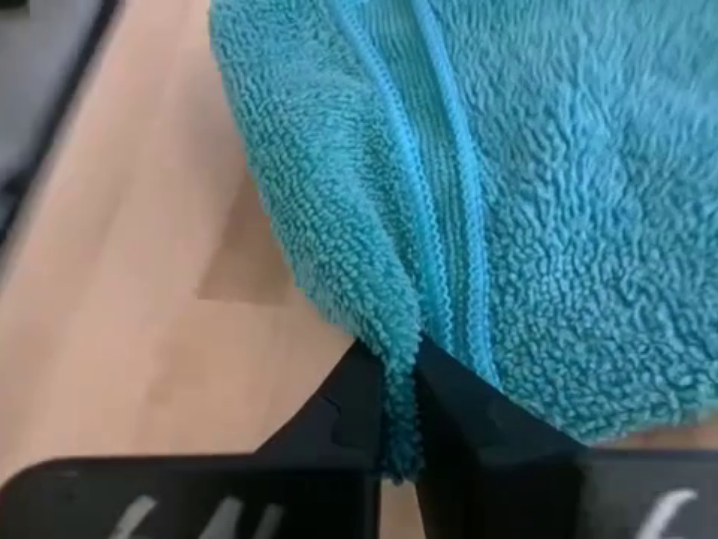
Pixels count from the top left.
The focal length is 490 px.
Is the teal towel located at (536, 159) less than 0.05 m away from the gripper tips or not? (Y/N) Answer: N.
